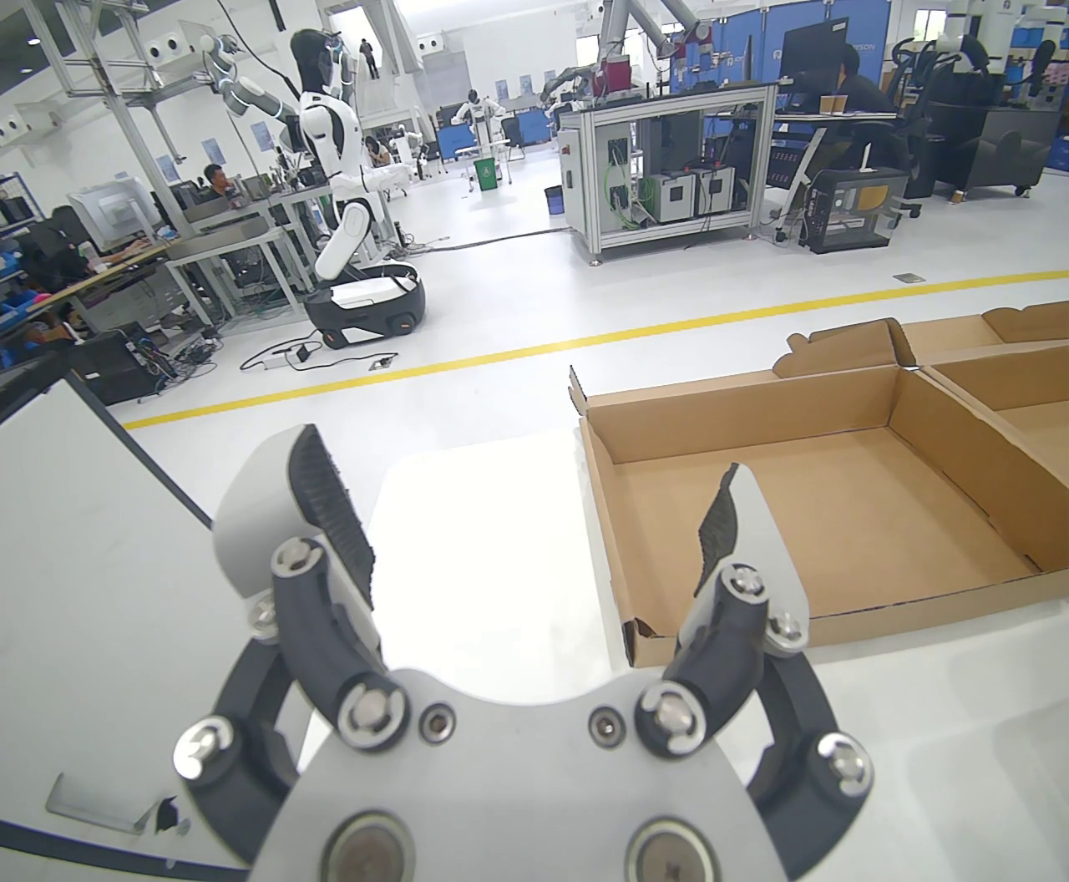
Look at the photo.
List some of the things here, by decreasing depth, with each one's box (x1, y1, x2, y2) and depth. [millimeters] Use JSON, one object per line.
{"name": "blue partition panel", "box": [438, 124, 476, 160], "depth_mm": 5973}
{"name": "black office chair", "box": [502, 116, 525, 161], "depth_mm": 5699}
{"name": "white humanoid robot", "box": [389, 124, 424, 180], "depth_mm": 5648}
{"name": "white humanoid robot", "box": [452, 89, 505, 155], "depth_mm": 5530}
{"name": "green trash bin", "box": [474, 158, 498, 191], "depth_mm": 5505}
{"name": "blue trash bin", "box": [545, 185, 565, 215], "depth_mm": 4058}
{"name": "black computer monitor", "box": [170, 180, 201, 210], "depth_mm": 3327}
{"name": "white power strip", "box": [262, 343, 311, 370], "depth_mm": 2592}
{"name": "blue partition panel", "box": [715, 10, 762, 83], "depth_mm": 2393}
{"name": "white humanoid robot", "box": [201, 29, 424, 348], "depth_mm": 2303}
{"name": "black office chair", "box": [838, 61, 953, 218], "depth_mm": 2188}
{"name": "black computer monitor", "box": [780, 18, 849, 95], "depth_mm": 2097}
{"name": "open cardboard box", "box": [571, 365, 1069, 667], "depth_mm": 324}

